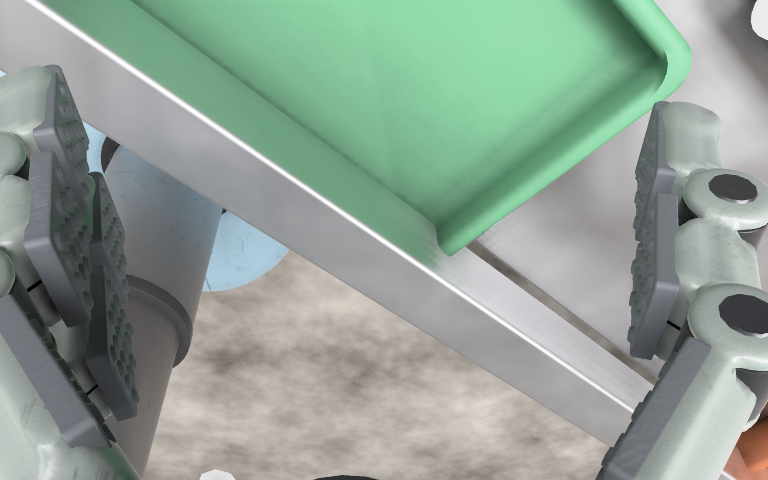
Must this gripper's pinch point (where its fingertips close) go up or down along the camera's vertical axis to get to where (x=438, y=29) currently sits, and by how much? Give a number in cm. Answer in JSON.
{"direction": "up", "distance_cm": 4.4}

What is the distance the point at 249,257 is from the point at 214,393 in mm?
817

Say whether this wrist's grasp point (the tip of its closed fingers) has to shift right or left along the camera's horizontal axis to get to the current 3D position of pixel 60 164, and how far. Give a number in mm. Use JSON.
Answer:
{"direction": "left", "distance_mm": 54}

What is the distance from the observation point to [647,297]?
0.104m

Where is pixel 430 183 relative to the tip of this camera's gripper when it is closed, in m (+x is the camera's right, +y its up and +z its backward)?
(0.020, 0.000, -0.095)

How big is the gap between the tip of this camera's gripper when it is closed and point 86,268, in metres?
0.064

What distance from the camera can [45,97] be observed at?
120 mm

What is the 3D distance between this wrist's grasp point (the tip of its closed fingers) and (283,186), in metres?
0.061

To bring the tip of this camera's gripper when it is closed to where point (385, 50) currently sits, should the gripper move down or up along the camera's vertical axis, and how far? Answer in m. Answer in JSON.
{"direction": "up", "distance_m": 0.038}

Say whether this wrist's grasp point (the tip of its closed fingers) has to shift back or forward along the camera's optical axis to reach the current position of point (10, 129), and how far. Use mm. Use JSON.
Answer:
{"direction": "back", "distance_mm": 33}

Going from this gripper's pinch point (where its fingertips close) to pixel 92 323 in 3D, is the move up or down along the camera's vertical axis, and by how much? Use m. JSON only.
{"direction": "down", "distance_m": 0.035}

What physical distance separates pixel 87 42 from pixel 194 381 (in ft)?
5.439

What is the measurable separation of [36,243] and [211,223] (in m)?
0.774

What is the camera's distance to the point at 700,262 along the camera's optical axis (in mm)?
102

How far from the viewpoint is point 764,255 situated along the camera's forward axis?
27.9cm

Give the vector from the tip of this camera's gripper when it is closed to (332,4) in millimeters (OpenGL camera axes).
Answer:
(-12, 49, -50)

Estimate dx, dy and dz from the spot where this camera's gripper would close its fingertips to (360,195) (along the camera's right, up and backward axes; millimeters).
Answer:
(-5, -6, -75)

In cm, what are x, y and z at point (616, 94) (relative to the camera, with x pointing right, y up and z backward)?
(7.3, 4.6, -20.7)

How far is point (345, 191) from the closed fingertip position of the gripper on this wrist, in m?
0.070

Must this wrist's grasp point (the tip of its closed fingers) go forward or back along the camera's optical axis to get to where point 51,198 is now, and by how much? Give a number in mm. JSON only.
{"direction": "back", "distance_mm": 46}
